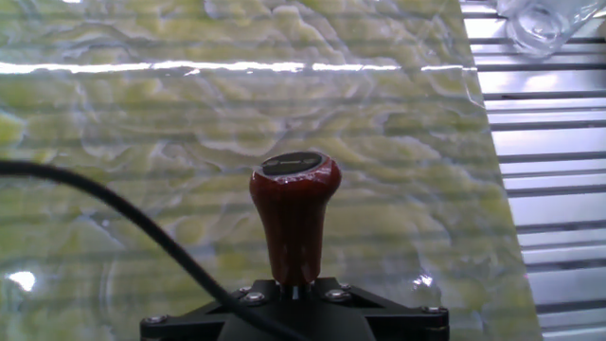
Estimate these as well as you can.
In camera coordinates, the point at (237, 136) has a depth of 45.7 cm.
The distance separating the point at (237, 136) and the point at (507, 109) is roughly 31.6 cm.
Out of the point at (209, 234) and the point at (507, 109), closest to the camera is the point at (209, 234).
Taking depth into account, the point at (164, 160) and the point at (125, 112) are 7.0 cm apart.
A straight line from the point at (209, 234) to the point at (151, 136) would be 12.2 cm long.
